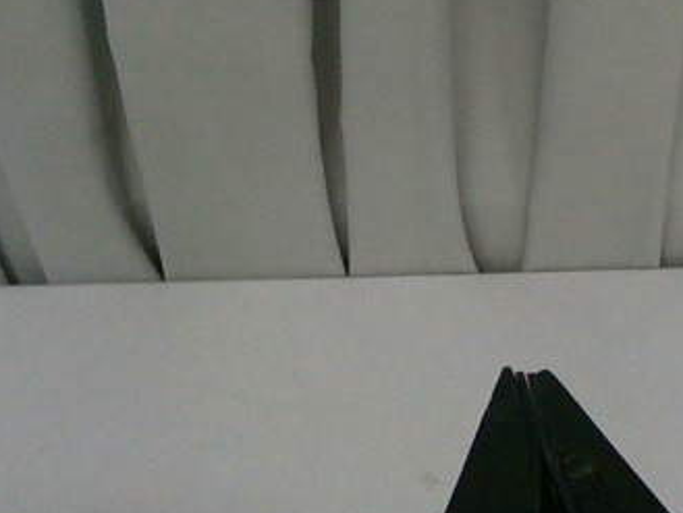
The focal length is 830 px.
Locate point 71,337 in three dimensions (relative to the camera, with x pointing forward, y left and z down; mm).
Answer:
(562, 174, 52)

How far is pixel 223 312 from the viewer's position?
57.4 centimetres

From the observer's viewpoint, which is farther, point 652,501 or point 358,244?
point 358,244

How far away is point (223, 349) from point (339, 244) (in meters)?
0.112

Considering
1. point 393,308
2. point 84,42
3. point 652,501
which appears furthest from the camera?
point 393,308

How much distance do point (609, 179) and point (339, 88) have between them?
18.4 cm

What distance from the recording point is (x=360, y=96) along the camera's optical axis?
0.491 m

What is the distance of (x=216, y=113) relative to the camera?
503 mm

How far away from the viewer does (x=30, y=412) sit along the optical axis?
1.677ft

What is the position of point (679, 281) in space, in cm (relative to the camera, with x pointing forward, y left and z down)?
(57.0, -24.1, 1.8)

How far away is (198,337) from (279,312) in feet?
0.181

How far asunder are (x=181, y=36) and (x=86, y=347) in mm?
213

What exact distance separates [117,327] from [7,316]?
0.079 meters

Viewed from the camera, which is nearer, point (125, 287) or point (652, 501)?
point (652, 501)

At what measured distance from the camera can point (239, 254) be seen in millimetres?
585

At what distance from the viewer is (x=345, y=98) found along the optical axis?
19.44 inches

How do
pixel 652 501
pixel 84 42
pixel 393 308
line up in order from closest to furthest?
pixel 652 501
pixel 84 42
pixel 393 308

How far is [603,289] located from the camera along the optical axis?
56.9 centimetres

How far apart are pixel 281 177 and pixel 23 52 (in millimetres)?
166

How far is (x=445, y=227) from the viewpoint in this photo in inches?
22.09

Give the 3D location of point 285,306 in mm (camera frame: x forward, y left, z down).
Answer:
(576, 37, 33)

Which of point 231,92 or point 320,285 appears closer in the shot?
point 231,92

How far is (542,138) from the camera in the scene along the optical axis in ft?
1.665
